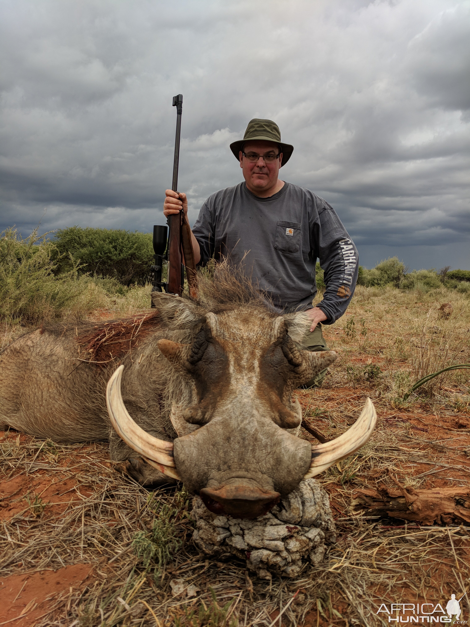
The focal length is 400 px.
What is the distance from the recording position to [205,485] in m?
1.41

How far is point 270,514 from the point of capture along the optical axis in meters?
1.61

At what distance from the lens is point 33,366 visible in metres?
3.35

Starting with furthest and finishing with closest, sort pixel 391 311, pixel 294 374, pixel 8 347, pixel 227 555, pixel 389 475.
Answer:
pixel 391 311 → pixel 8 347 → pixel 389 475 → pixel 294 374 → pixel 227 555

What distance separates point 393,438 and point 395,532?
3.87ft

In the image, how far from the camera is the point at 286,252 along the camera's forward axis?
436 cm

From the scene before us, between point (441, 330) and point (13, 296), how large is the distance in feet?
23.0

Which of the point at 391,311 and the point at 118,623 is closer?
the point at 118,623

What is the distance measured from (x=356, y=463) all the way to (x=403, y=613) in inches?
44.6

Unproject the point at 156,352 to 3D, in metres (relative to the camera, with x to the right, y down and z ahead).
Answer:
(-0.53, 0.26, 2.70)

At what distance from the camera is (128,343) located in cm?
301

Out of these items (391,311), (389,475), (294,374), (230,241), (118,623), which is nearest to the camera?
(118,623)

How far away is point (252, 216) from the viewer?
4422 millimetres

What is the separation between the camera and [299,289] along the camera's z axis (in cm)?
439

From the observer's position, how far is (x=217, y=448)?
4.69ft

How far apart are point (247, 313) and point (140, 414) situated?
1.11 m

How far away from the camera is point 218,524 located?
1.60 metres

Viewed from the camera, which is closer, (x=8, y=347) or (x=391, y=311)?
(x=8, y=347)

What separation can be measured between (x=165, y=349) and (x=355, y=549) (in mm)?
1227

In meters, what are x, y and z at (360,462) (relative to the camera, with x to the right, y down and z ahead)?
(0.80, 0.95, 2.56)

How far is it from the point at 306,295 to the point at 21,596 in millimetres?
3593

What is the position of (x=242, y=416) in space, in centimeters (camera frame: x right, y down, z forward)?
(3, 39, 152)

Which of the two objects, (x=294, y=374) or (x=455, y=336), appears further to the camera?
(x=455, y=336)
